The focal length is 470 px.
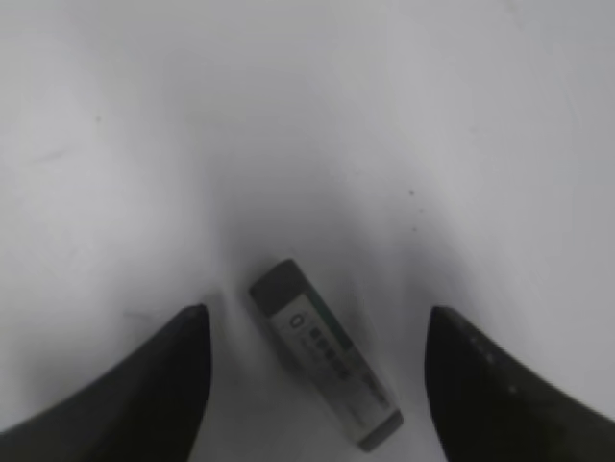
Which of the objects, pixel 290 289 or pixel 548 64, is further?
pixel 548 64

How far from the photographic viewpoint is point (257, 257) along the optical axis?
0.145m

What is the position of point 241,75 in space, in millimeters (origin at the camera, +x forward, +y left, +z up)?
(143, 20, 42)

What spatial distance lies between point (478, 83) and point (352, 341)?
9.6cm

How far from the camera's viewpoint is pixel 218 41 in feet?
0.463

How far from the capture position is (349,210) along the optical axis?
15.1cm

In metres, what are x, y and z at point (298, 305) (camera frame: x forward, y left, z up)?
(0.140, 0.003, -0.027)

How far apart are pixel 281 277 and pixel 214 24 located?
7.7 centimetres

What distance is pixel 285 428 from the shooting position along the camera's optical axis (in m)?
0.150

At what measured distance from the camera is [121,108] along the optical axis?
0.135 metres

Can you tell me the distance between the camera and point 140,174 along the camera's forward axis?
13.6 cm

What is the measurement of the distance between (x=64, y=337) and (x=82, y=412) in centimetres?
6.8

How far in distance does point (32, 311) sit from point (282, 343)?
0.071 m

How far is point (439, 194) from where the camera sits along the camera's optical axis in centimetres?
15.8

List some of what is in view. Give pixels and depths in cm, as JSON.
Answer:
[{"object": "eraser", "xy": [325, 368], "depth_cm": 14.1}]

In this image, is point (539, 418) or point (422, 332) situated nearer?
point (539, 418)

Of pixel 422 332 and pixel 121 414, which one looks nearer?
pixel 121 414

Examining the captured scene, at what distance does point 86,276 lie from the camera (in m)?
0.134
